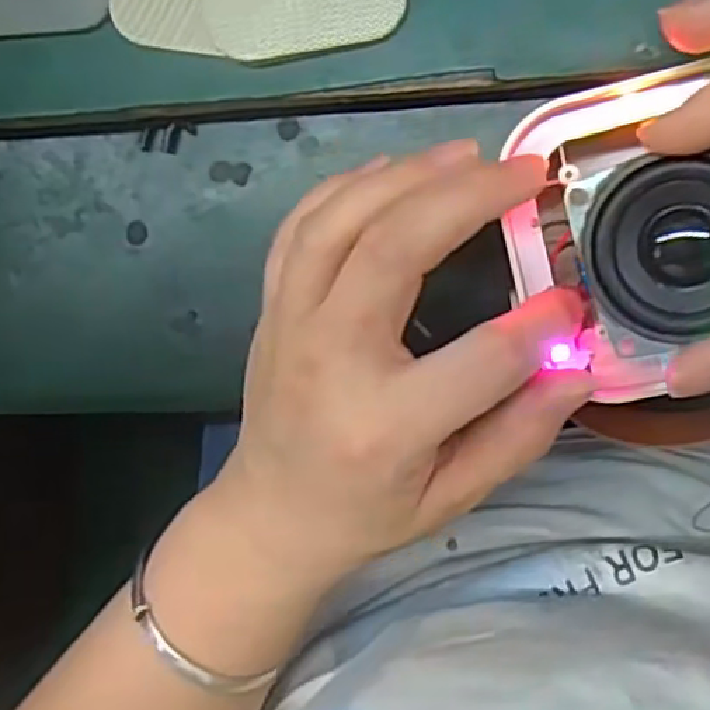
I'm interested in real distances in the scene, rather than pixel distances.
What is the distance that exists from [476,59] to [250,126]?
3.44 inches

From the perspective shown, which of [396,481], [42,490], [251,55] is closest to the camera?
[396,481]

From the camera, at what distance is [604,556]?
0.985 feet

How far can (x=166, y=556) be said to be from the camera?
304 millimetres

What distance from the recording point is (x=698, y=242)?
232 mm

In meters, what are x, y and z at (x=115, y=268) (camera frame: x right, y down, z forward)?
(-0.089, -0.033, 0.333)

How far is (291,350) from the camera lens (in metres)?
0.250

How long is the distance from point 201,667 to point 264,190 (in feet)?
0.544

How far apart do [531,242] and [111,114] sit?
15.1cm

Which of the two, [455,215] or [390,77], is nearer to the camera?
[455,215]

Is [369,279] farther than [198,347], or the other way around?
[198,347]

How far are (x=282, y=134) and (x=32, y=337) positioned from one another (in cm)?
12.3

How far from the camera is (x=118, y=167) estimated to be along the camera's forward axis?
0.330 m

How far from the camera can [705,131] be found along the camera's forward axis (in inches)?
8.17

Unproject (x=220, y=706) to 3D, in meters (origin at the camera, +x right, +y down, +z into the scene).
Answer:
(-0.044, 0.117, 0.301)

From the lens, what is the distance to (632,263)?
0.234 meters

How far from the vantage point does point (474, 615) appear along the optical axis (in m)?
0.272

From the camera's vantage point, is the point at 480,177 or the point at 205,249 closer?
the point at 480,177

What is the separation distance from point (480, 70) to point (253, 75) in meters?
0.075

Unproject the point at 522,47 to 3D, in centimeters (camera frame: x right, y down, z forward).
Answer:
(5.4, -9.9, 27.7)

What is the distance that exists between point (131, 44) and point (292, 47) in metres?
0.055

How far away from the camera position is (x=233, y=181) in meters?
0.324

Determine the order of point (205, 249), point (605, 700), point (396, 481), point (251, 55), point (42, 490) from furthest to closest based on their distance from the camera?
point (42, 490) → point (205, 249) → point (251, 55) → point (396, 481) → point (605, 700)
